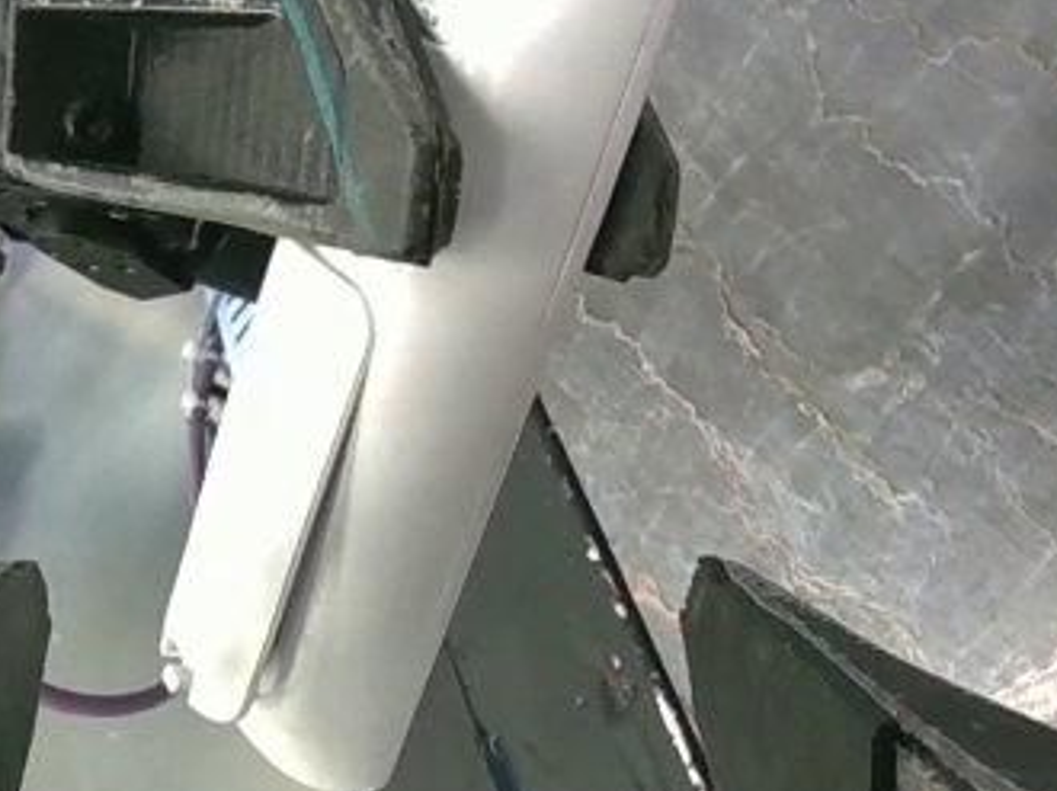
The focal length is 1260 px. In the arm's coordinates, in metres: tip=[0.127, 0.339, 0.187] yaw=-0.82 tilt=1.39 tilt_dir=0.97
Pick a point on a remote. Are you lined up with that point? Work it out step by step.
Remote: pixel (533, 142)
Going straight down, the gripper lands at: (359, 584)
Offset right in the picture ≈ 0.044 m
Offset up in the picture ≈ 0.031 m
Picture right, in the arm's axes = (cos(yaw), sin(yaw)) = (cos(-0.82), sin(-0.82)) = (0.682, -0.731)
Picture up, in the arm's axes = (-sin(yaw), cos(yaw)) = (0.731, 0.682)
Move = offset right · picture right + offset up · picture up = 0.044 · (0.682, -0.731) + 0.031 · (0.731, 0.682) = (0.053, -0.011) m
Target = tip + move = (0.127, 0.339) + (0.053, -0.011) = (0.180, 0.328) m
Length of the move = √(0.053² + (-0.011)²) = 0.054 m
Lined up (within 0.02 m)? 0.054 ≥ 0.02, so no
